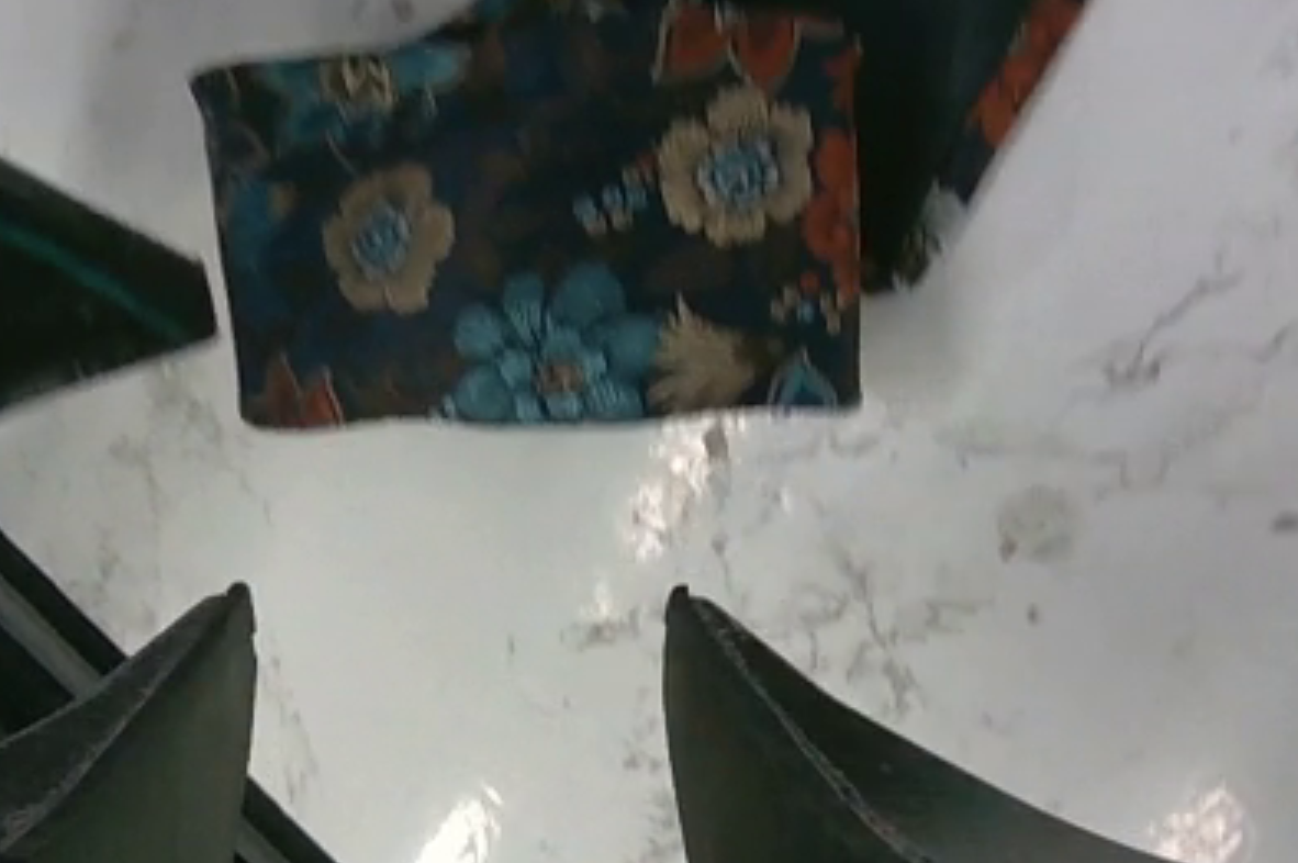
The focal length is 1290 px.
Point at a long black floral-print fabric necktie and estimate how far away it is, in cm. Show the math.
Pixel: (584, 205)
Edge pixels: (213, 164), (1015, 111)
Span in the image = √((1015 - 213)² + (164 - 111)²) = 804 px
Actual span ≈ 13.2 cm
Distance from the camera = focal length · actual span / span in the image = 1290 · 13.2 / 804 = 21.2 cm
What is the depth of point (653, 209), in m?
0.20
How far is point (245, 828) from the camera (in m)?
0.33
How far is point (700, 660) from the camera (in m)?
0.12
